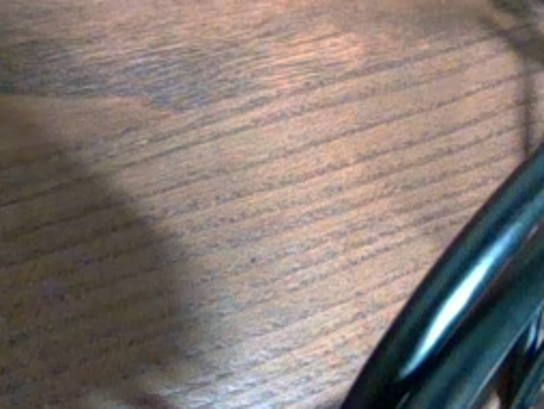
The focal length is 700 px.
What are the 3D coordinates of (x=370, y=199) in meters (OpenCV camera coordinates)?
(0.020, -0.001, 0.139)

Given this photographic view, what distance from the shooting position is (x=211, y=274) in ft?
0.41

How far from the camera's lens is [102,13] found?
119 millimetres

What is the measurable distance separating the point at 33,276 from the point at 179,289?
0.079 feet

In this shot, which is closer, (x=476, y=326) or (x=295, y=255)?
(x=476, y=326)

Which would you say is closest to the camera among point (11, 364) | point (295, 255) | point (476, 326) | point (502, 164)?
point (476, 326)

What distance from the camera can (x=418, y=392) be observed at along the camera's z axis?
6.5 centimetres

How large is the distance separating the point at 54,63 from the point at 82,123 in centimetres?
1.0

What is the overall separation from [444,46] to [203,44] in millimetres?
54

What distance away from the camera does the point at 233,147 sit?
5.01 inches

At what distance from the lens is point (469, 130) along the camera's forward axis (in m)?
0.15

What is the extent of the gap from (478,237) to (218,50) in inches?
2.85

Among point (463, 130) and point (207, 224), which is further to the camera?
point (463, 130)

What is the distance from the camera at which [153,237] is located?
0.12 metres

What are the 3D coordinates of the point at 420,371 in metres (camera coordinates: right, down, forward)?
(0.014, 0.016, 0.065)

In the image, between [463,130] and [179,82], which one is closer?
[179,82]

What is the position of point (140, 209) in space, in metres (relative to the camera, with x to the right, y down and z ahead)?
(-0.022, 0.001, 0.119)

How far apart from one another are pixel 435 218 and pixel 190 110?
0.185ft

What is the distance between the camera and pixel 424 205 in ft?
0.47

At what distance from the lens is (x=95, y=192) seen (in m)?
0.12

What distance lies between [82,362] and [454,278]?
6.9 centimetres

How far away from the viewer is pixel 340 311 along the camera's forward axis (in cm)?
13.4

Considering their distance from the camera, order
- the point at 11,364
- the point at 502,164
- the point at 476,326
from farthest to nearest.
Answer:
the point at 502,164
the point at 11,364
the point at 476,326
